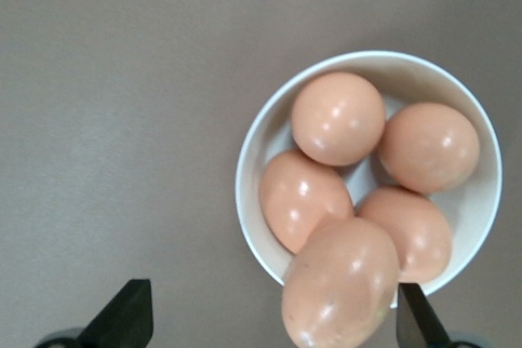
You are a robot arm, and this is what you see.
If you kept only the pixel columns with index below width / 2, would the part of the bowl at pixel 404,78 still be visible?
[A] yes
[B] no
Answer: [B]
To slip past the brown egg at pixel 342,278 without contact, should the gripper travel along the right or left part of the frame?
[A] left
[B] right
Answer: [A]
